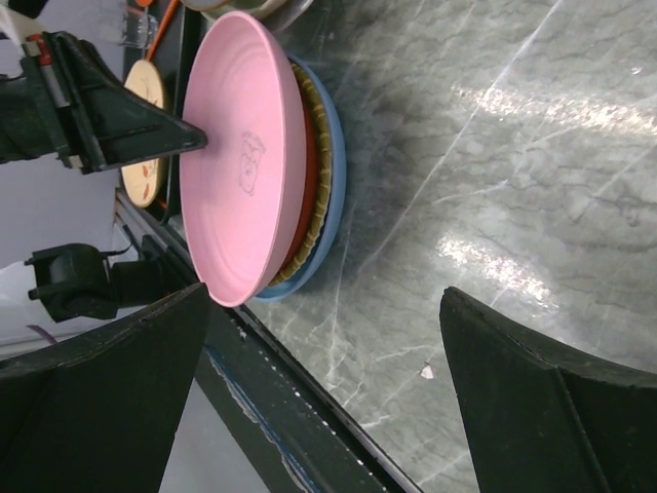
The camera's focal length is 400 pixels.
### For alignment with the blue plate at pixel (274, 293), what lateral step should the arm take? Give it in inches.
1.7 in to the left, more or less.

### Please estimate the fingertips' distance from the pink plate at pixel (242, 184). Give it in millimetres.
Something like 184 mm.

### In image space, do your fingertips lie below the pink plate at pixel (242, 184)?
Yes.

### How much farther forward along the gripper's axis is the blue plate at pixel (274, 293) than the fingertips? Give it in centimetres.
Something like 8.9 cm.

